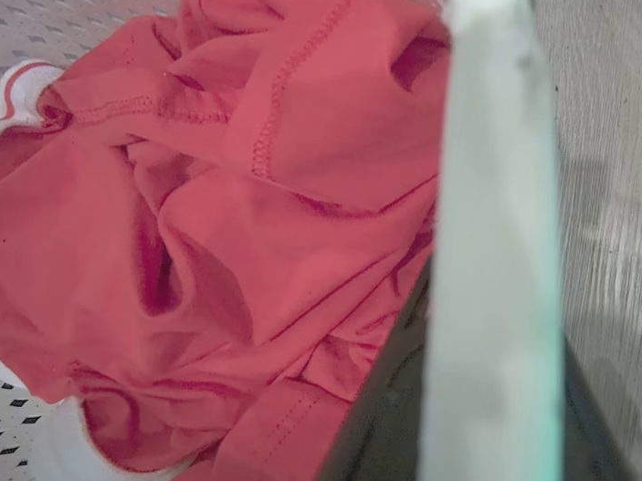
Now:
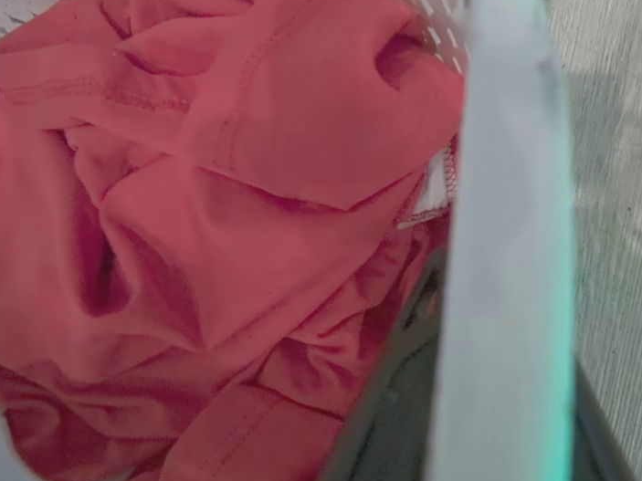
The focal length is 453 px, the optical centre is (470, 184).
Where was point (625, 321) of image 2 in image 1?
[602, 67]
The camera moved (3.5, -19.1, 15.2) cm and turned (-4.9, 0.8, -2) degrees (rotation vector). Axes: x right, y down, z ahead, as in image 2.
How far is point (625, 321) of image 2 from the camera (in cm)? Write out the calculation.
Same point in image 1: (602, 67)
Lens distortion: small
With the camera's turn undone = (602, 67) rotated by (4.9, -0.8, 2) degrees = (603, 30)
Disparity in y = 30 − 321 = -291 px
Pixels from centre = 30 − 184 = -154 px
Depth = (focal length × move down − pixels from centre × move ahead) ÷ disparity = (453 × (-19.1) − (-154) × 15.2) ÷ (-291) = (-8652.3 − (-2340.8)) ÷ (-291) = -6311.5 ÷ (-291) = 21.7 cm
